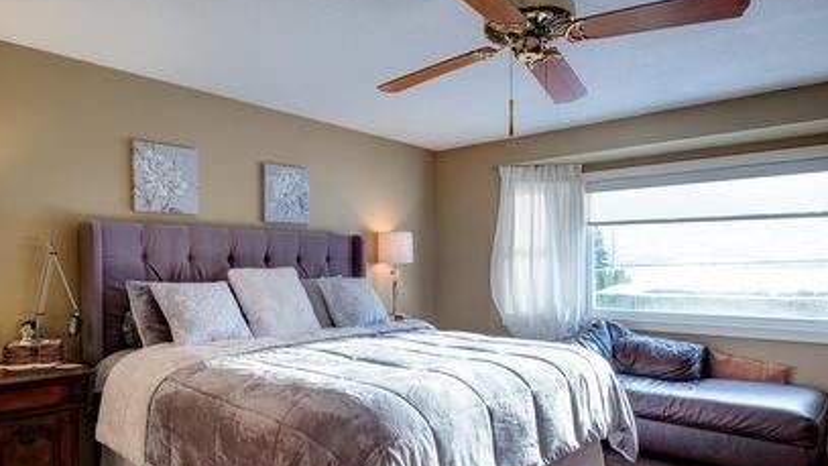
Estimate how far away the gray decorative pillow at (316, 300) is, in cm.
363.4
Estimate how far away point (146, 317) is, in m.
2.88
